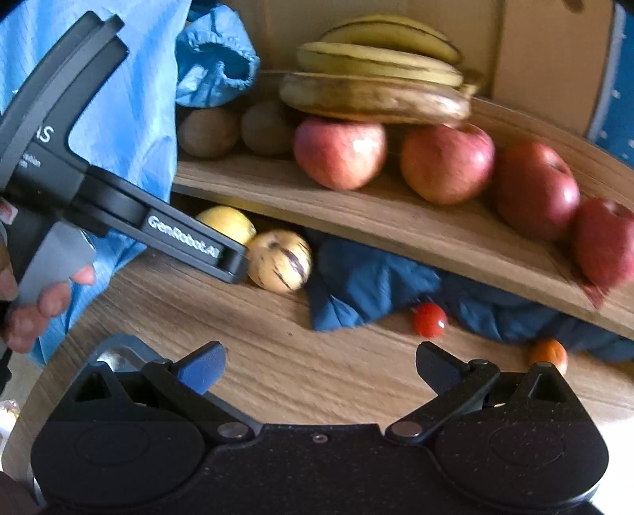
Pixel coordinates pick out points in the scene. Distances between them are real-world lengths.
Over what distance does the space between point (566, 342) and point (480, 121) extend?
184 mm

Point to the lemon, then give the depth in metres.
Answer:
(228,223), 0.222 metres

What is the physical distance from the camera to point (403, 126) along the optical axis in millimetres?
178

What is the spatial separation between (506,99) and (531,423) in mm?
230

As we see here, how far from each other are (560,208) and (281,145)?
214mm

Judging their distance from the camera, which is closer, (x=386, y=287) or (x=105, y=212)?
(x=105, y=212)

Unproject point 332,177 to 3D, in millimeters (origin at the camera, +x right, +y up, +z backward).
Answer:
(8, 62, -187)

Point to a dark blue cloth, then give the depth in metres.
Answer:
(377, 285), 0.199 metres

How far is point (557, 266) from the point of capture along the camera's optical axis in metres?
0.16

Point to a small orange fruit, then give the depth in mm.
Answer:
(548, 354), 163 mm

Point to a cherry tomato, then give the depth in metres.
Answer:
[429,319], 0.198 metres

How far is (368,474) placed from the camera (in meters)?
0.04

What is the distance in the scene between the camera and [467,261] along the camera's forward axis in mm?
166

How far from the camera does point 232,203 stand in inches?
8.84

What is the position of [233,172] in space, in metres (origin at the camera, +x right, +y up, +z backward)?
(-0.075, 0.086, -0.237)

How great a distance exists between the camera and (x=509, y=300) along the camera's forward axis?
179 millimetres

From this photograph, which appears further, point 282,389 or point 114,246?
point 114,246

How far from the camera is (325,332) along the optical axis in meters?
0.21

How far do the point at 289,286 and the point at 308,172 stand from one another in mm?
82

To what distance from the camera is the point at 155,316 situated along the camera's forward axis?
0.745ft

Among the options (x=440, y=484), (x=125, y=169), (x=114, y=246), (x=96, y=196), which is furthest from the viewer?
(x=114, y=246)
